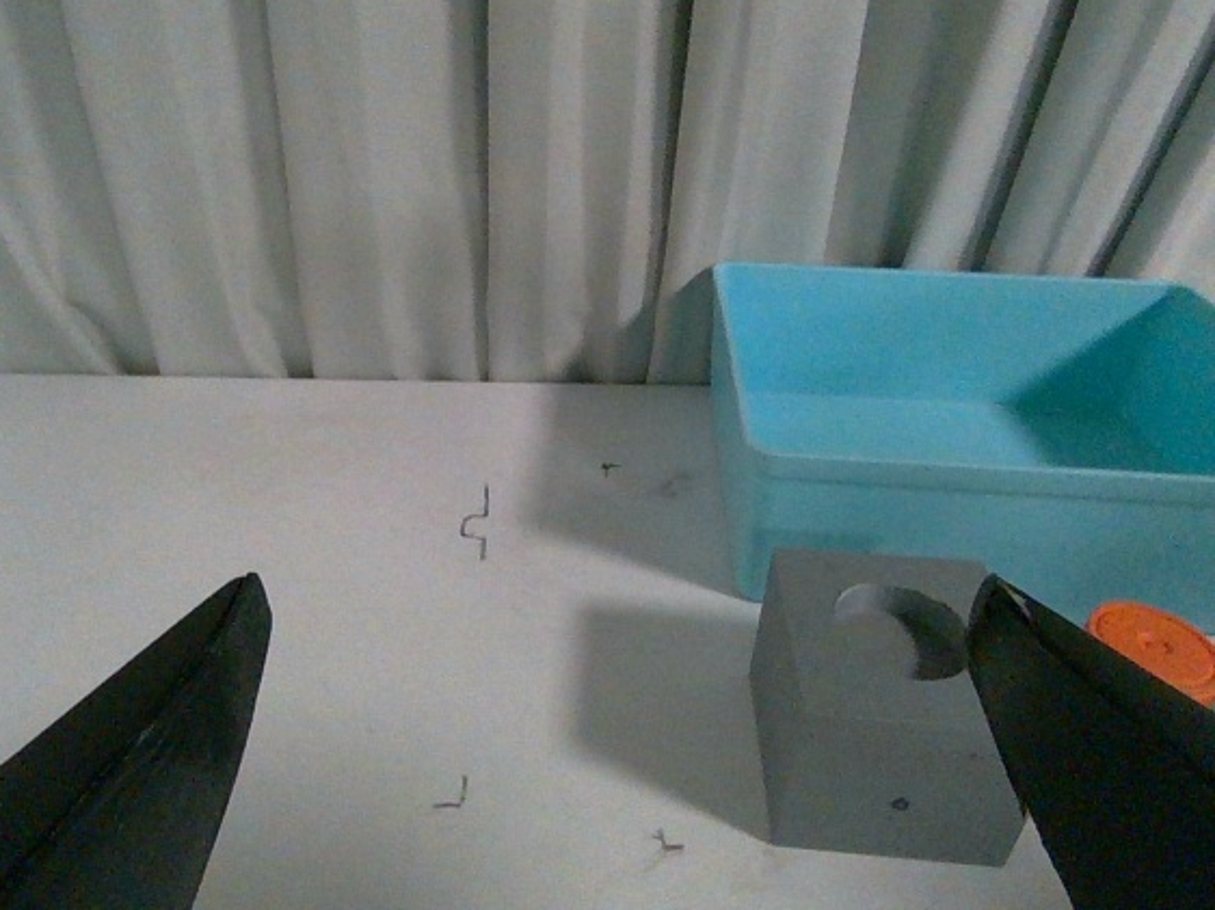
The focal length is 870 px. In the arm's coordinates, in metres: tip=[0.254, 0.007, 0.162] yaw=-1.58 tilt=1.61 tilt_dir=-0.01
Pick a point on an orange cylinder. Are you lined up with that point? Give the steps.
Orange cylinder: at (1155, 643)
Where the gripper would land if lowered straight down: below the image
Error right in the image ≈ 0.241 m
Error up in the image ≈ 0.171 m
Image right, in the arm's axes = (cos(yaw), sin(yaw)) = (cos(-1.58), sin(-1.58)) = (-0.009, -1.000)
Image up, in the arm's axes = (-sin(yaw), cos(yaw)) = (1.000, -0.009)
Move = error right × image right + error up × image up = 0.241 × (-0.009, -1.000) + 0.171 × (1.000, -0.009) = (0.169, -0.243) m
Goal = tip + move = (0.254, 0.007) + (0.169, -0.243) = (0.423, -0.236) m
Distance to move = √(0.169² + (-0.243)²) = 0.296 m
Lined up (within 0.02 m)? 0.296 ≥ 0.02, so no
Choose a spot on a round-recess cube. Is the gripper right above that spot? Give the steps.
Round-recess cube: at (885, 703)
Where the gripper would land if lowered straight down: below the image
Error right in the image ≈ 0.125 m
Error up in the image ≈ 0.142 m
Image right, in the arm's axes = (cos(yaw), sin(yaw)) = (cos(-1.58), sin(-1.58)) = (-0.009, -1.000)
Image up, in the arm's axes = (-sin(yaw), cos(yaw)) = (1.000, -0.009)
Move = error right × image right + error up × image up = 0.125 × (-0.009, -1.000) + 0.142 × (1.000, -0.009) = (0.141, -0.126) m
Goal = tip + move = (0.254, 0.007) + (0.141, -0.126) = (0.395, -0.119) m
Distance to move = √(0.141² + (-0.126)²) = 0.189 m
Lined up (within 0.02 m)? 0.189 ≥ 0.02, so no
